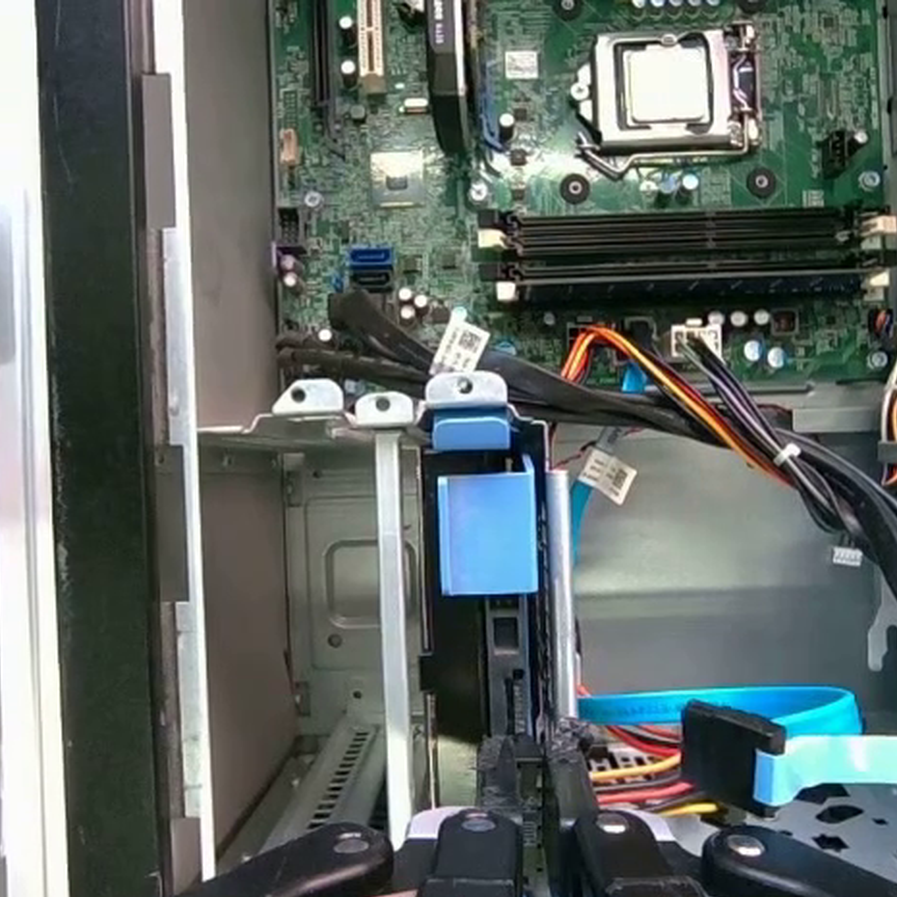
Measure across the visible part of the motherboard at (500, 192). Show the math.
Real size ~ 24.4 cm
Edges: (278, 192), (886, 192)
Size in the image = 886 - 278 = 608 px
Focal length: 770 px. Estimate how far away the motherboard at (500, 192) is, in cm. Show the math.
Distance = focal length * real size / size in the image = 770 * 24.4 / 608 = 30.9 cm
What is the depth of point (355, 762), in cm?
26.8
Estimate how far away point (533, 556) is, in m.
0.166
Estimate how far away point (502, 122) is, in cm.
30.2
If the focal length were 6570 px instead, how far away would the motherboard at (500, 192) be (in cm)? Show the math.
Distance = focal length * real size / size in the image = 6570 * 24.4 / 608 = 263.7 cm
